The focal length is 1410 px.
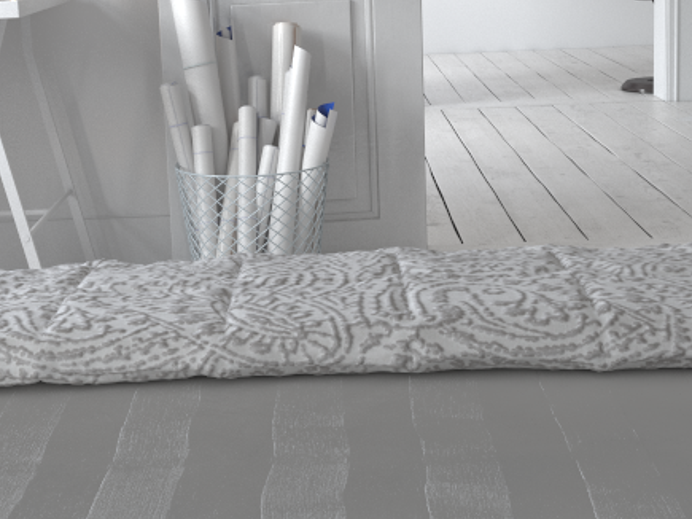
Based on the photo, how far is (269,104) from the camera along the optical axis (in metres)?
3.57

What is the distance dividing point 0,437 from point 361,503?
0.29 metres

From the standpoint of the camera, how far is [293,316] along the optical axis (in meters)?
1.13

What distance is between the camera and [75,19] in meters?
3.63

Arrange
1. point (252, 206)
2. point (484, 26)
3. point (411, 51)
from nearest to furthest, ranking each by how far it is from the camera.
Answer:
point (252, 206), point (411, 51), point (484, 26)

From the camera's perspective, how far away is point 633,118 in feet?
20.5

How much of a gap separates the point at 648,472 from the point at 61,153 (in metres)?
2.89

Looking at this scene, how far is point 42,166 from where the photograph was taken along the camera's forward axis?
12.2 ft

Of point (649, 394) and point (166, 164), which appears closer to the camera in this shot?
point (649, 394)

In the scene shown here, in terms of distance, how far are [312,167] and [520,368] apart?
7.13 feet

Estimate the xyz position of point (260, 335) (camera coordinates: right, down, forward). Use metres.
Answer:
(-0.07, 0.06, 1.11)

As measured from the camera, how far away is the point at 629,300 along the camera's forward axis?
115 cm

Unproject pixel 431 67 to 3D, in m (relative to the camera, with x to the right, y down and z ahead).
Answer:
(0.52, -1.17, 8.62)

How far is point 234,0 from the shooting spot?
3507 millimetres

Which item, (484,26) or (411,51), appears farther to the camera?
(484,26)

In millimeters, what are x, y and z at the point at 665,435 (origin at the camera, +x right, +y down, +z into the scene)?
(216, 119, 991)

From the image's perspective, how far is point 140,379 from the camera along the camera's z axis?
1106 millimetres

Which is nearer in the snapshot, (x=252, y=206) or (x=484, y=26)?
(x=252, y=206)

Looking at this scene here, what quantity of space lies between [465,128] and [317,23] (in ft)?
8.76

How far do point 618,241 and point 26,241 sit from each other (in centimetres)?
171

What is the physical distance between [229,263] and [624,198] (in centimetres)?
343

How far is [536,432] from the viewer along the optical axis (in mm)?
998

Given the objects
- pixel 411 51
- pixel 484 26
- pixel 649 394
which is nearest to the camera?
pixel 649 394
